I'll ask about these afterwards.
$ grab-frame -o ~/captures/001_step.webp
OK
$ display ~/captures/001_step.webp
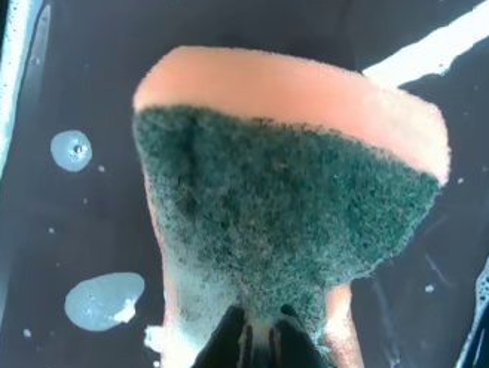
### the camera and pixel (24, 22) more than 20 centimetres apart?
No.

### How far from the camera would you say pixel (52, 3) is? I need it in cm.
15.5 centimetres.

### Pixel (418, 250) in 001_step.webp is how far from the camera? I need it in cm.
15.6 centimetres.

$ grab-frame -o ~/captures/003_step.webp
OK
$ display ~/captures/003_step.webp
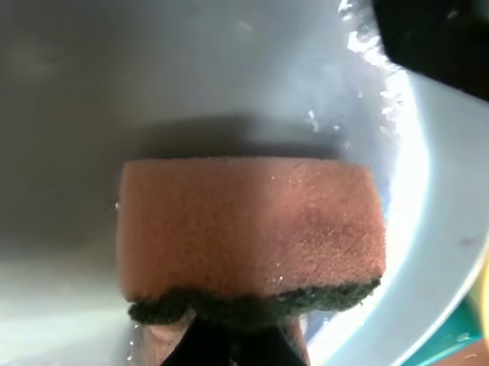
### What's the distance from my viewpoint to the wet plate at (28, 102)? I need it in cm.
5.5 centimetres.

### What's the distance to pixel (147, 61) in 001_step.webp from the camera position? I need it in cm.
15.4 centimetres.

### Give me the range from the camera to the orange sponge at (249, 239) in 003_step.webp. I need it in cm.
5.9 centimetres.

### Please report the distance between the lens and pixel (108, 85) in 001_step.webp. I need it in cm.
15.8 centimetres.

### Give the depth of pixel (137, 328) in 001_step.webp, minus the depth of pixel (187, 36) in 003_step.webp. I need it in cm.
12.1 centimetres.

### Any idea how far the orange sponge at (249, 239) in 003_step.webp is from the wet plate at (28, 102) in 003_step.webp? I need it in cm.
4.5 centimetres.

